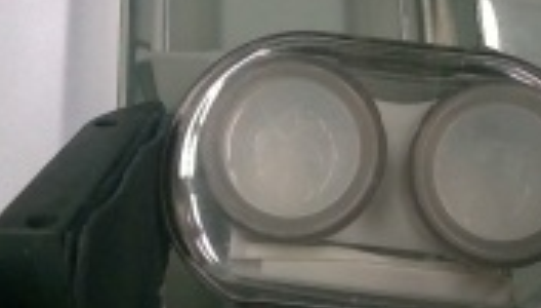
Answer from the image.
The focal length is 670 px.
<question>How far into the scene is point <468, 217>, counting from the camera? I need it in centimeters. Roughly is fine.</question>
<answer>8 cm</answer>
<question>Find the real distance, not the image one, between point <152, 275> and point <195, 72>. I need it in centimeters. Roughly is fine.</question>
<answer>3 cm</answer>
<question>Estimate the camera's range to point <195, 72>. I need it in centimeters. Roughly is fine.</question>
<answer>10 cm</answer>
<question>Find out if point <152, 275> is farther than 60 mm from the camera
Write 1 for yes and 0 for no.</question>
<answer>1</answer>
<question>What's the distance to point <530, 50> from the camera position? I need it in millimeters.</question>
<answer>166 mm</answer>
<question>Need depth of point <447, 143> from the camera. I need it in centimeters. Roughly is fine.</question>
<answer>8 cm</answer>
